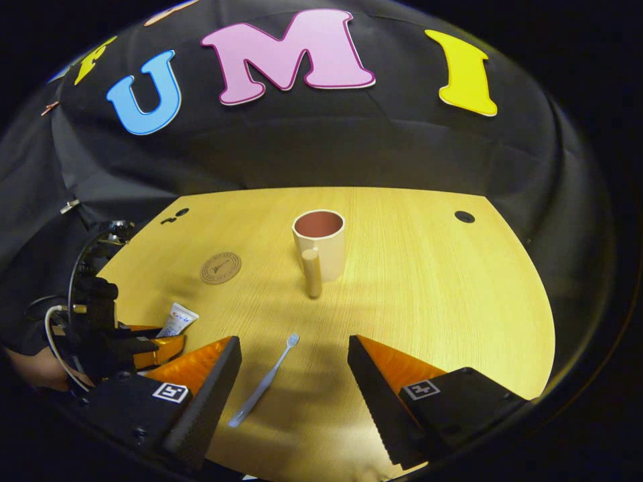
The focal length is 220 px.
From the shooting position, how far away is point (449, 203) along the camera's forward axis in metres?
0.49

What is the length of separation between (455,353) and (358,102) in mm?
539

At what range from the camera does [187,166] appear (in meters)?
0.56

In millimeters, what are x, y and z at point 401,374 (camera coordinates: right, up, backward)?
(45, -77, -86)

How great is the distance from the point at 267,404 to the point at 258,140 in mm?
607

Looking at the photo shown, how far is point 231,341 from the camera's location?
0.12 m

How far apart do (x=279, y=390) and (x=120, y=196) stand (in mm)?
951

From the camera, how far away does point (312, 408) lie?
0.587 ft

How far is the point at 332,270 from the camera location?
0.33 metres

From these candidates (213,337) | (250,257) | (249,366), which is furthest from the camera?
(250,257)

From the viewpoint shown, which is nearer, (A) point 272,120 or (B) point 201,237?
(A) point 272,120

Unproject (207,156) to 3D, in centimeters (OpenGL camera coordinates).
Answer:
(-32.6, 29.0, -53.1)

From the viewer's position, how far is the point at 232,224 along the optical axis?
1.678 ft

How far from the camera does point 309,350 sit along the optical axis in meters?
0.25

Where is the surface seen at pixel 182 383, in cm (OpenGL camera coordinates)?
(-6.4, -7.9, -6.5)

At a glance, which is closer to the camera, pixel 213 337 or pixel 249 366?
pixel 249 366

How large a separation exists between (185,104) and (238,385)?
68.0 cm

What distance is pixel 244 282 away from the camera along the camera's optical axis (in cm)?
35.4

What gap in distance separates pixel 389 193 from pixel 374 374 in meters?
0.53

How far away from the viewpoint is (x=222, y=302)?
32.0 cm

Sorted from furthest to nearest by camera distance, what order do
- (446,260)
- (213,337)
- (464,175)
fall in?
(464,175)
(446,260)
(213,337)

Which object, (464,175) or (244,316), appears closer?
(244,316)

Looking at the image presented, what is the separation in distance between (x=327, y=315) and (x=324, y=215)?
17.3 centimetres
